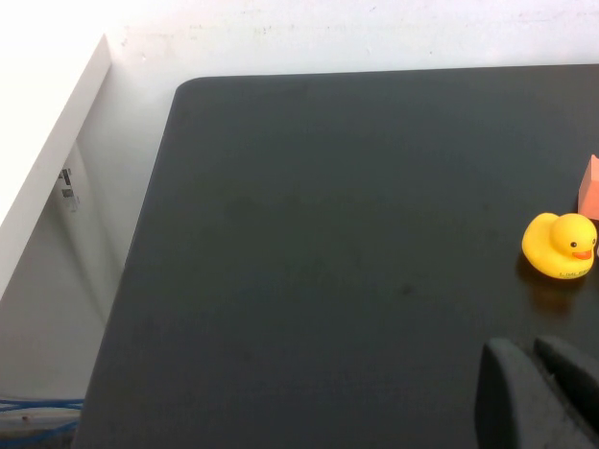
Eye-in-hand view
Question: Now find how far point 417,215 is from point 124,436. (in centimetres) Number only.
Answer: 28.3

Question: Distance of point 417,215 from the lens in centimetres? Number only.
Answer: 49.1

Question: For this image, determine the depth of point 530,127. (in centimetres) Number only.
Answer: 59.6

